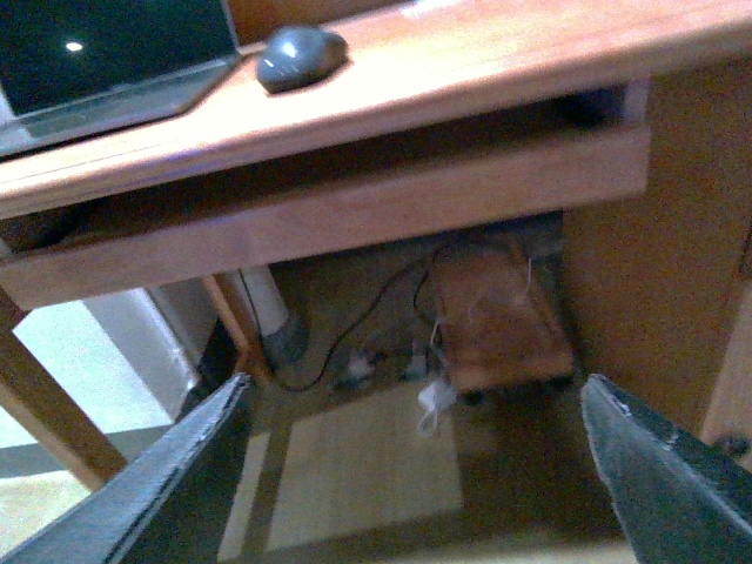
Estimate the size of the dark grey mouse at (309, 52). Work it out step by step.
True size ≈ 7.2 cm
Opposite edges: (258, 67), (345, 42)
Size in pixels = sqrt((345 - 258)^2 + (67 - 42)^2) = 91 px
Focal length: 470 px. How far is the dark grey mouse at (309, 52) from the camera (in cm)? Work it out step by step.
Depth = focal length * true size / size in pixels = 470 * 7.2 / 91 = 37.2 cm
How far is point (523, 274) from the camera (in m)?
1.09
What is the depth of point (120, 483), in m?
0.07
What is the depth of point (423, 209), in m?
0.34
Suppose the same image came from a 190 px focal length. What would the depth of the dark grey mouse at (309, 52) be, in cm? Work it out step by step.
Depth = focal length * true size / size in pixels = 190 * 7.2 / 91 = 15.0 cm
